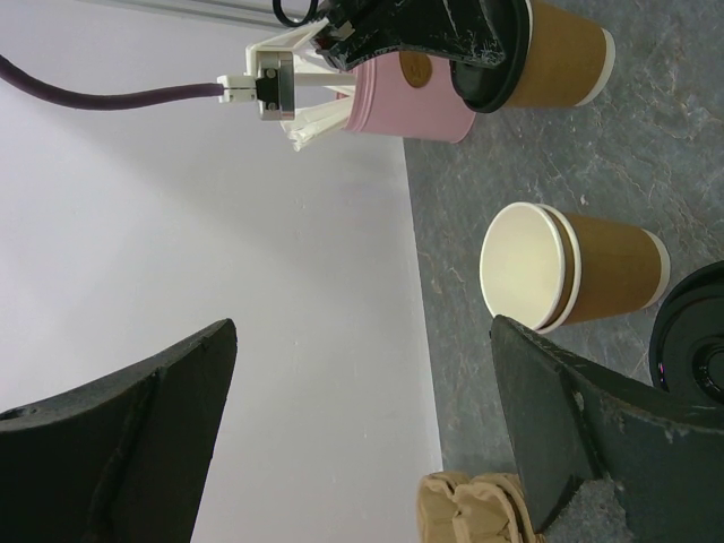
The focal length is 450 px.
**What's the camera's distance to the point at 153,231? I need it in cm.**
around 65.8 cm

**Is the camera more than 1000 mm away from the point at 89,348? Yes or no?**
no

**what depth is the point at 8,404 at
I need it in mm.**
around 548 mm

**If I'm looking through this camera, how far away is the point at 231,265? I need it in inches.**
around 26.5 in

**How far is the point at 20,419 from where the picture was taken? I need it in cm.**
around 6.8 cm

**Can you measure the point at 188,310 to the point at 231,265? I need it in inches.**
around 3.6 in

